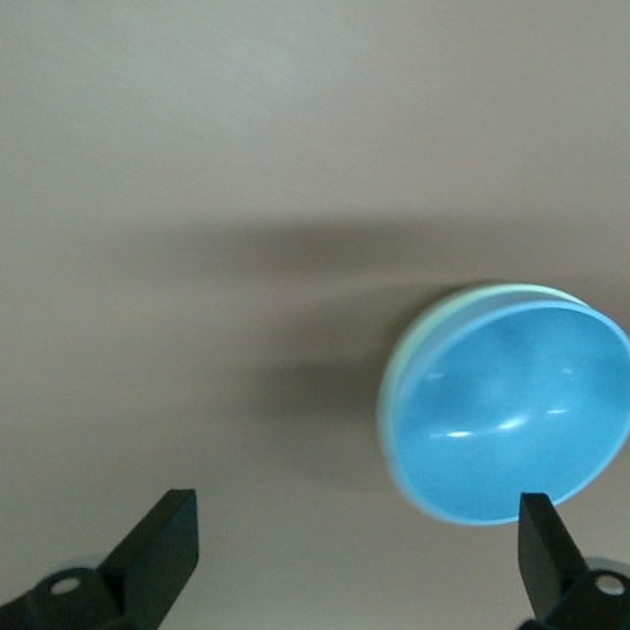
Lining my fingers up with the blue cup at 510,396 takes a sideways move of 8.1 centimeters right.
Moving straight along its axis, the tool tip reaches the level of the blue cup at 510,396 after 17.0 centimeters.
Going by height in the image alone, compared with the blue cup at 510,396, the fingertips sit lower.
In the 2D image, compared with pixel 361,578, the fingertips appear higher.
